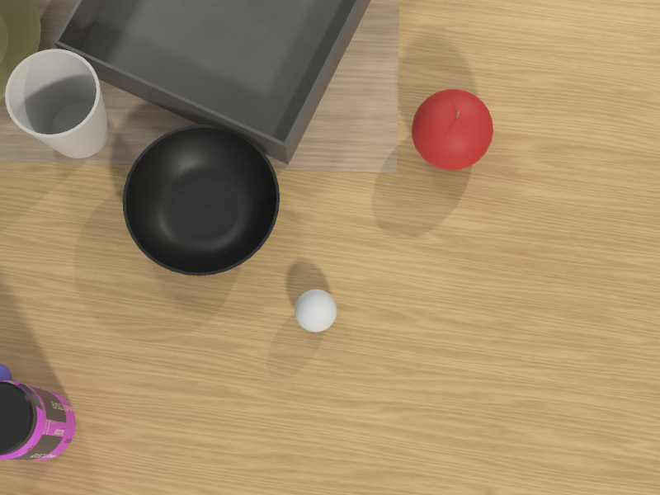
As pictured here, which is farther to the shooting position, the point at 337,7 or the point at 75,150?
the point at 337,7

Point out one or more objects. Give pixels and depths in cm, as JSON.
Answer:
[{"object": "ball", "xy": [315, 310], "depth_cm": 88.7}, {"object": "bowl", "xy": [200, 200], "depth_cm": 94.7}]

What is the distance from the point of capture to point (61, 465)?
895mm

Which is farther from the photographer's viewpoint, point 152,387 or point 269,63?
point 269,63

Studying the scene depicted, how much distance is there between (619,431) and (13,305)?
58.4 cm

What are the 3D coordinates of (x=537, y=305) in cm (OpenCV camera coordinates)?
(19.8, 5.6, 92.8)

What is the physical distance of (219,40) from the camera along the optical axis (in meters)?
0.99

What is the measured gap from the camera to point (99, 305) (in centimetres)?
92.9

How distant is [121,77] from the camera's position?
938 millimetres

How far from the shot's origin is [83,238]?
3.095 ft

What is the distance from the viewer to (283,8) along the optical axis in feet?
3.26

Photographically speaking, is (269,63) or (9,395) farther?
(269,63)

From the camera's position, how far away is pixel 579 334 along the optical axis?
922 mm

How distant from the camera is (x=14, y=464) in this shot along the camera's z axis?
895 millimetres

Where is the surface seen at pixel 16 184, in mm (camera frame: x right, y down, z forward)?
(-308, -62, 956)

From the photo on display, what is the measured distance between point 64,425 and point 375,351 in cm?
29.1

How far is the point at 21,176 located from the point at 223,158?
0.20 m

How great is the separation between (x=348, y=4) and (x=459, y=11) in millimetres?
115
